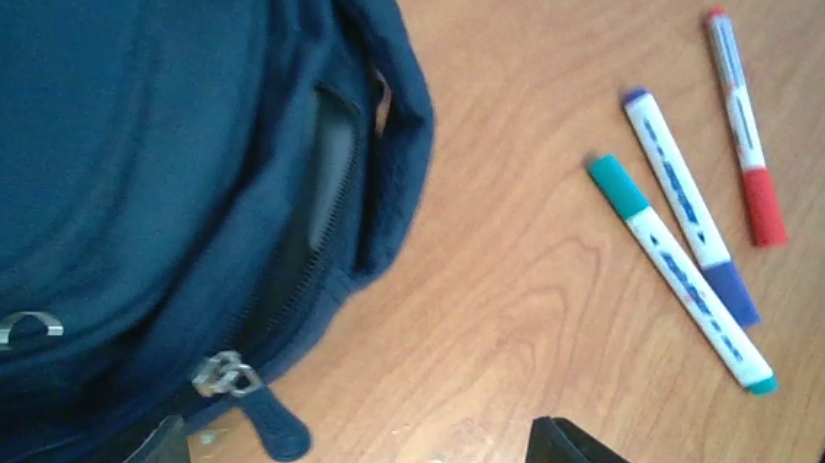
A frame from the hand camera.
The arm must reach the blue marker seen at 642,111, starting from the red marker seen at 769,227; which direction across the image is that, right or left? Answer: left
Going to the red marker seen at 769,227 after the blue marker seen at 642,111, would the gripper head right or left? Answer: right
